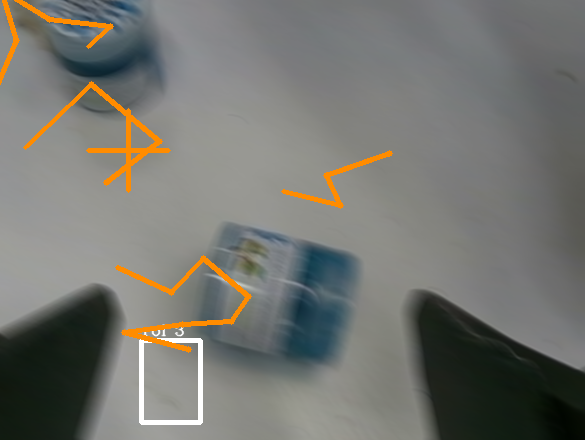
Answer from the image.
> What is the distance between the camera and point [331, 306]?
268 millimeters
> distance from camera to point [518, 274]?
354 millimeters
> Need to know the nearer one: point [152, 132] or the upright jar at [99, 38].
the upright jar at [99, 38]
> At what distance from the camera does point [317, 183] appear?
368 millimeters
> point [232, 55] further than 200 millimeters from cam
yes
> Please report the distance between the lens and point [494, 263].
355 millimeters
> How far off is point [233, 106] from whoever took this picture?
388 millimeters
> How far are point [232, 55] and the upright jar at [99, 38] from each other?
114 millimeters
